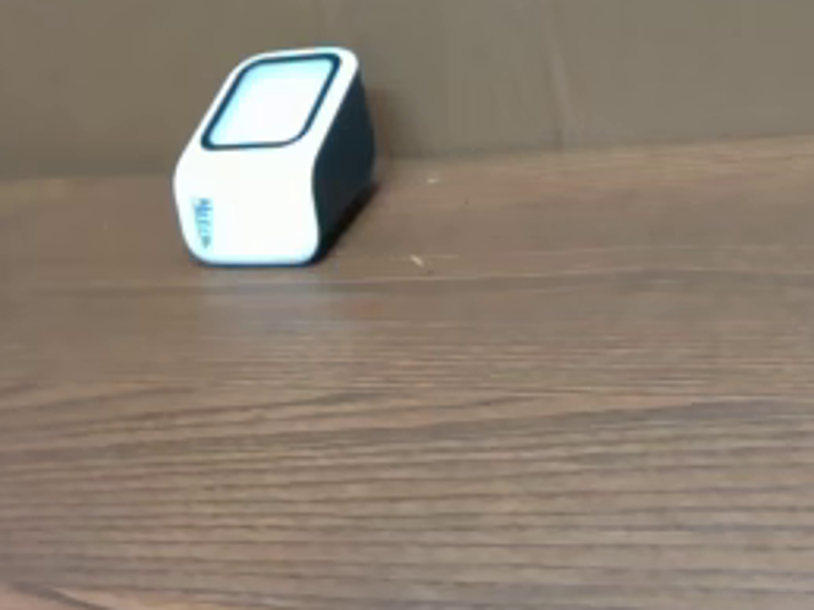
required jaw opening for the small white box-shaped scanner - 118 mm
